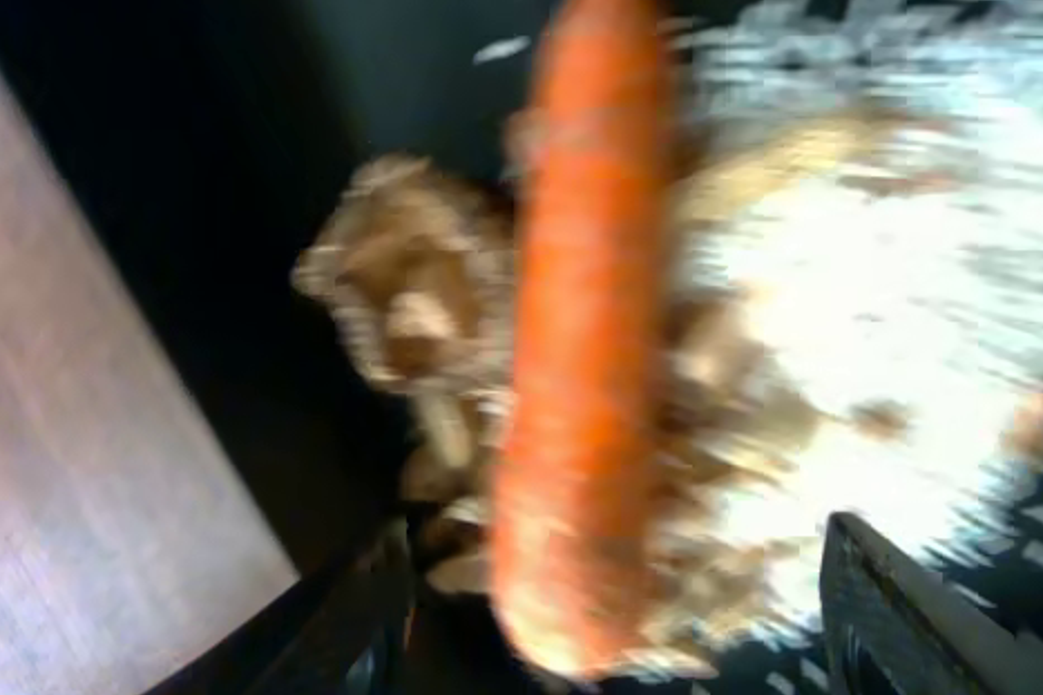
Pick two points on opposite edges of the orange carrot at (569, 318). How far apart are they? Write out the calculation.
True span ≈ 2.5 cm
Opposite edges: (517, 314), (662, 326)
Span in the image = √((662 - 517)² + (326 - 314)²) = 145 px
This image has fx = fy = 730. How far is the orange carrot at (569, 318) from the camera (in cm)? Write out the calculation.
Depth = focal length · true span / span in the image = 730 · 2.5 / 145 = 12.6 cm
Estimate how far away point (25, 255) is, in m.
0.15
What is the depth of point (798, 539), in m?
0.16
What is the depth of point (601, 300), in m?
0.12
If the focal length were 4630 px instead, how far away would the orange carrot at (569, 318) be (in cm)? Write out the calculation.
Depth = focal length · true span / span in the image = 4630 · 2.5 / 145 = 79.8 cm
